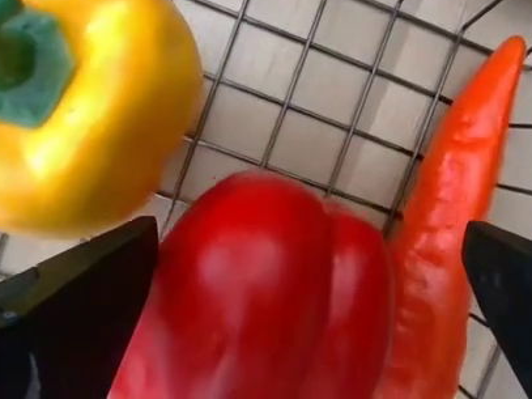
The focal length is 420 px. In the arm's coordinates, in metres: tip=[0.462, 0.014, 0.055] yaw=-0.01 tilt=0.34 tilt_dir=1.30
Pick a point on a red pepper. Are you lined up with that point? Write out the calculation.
Red pepper: at (277, 281)
Where the gripper would land: (300, 242)
Gap right in the image ≈ -0.006 m
Gap up in the image ≈ -0.009 m
Image right, in the arm's axes = (cos(yaw), sin(yaw)) = (cos(-0.01), sin(-0.01)) = (1.000, -0.010)
Image up, in the arm's axes = (-sin(yaw), cos(yaw)) = (0.010, 1.000)
Move = gap right · image right + gap up · image up = -0.006 · (1.000, -0.010) + (-0.009) · (0.010, 1.000) = (-0.006, -0.009) m
New position = tip + move = (0.462, 0.014) + (-0.006, -0.009) = (0.456, 0.005) m
Distance to move = √((-0.006)² + (-0.009)²) = 0.011 m
Lined up (within 0.02 m)? 0.011 < 0.02, so yes
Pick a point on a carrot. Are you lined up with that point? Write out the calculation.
Carrot: at (454, 202)
Where the gripper would land: (300, 242)
Gap right in the image ≈ 0.062 m
Gap up in the image ≈ 0.006 m
Image right, in the arm's axes = (cos(yaw), sin(yaw)) = (cos(-0.01), sin(-0.01)) = (1.000, -0.010)
Image up, in the arm's axes = (-sin(yaw), cos(yaw)) = (0.010, 1.000)
Move = gap right · image right + gap up · image up = 0.062 · (1.000, -0.010) + 0.006 · (0.010, 1.000) = (0.062, 0.005) m
New position = tip + move = (0.462, 0.014) + (0.062, 0.005) = (0.524, 0.019) m
Distance to move = √(0.062² + 0.005²) = 0.062 m
Lined up (within 0.02 m)? 0.062 ≥ 0.02, so no
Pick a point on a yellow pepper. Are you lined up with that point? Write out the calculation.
Yellow pepper: at (22, 72)
Where the gripper would land: (300, 242)
Gap right in the image ≈ -0.060 m
Gap up in the image ≈ 0.040 m
Image right, in the arm's axes = (cos(yaw), sin(yaw)) = (cos(-0.01), sin(-0.01)) = (1.000, -0.010)
Image up, in the arm's axes = (-sin(yaw), cos(yaw)) = (0.010, 1.000)
Move = gap right · image right + gap up · image up = -0.060 · (1.000, -0.010) + 0.040 · (0.010, 1.000) = (-0.060, 0.041) m
New position = tip + move = (0.462, 0.014) + (-0.060, 0.041) = (0.402, 0.055) m
Distance to move = √((-0.060)² + 0.041²) = 0.073 m
Lined up (within 0.02 m)? 0.073 ≥ 0.02, so no
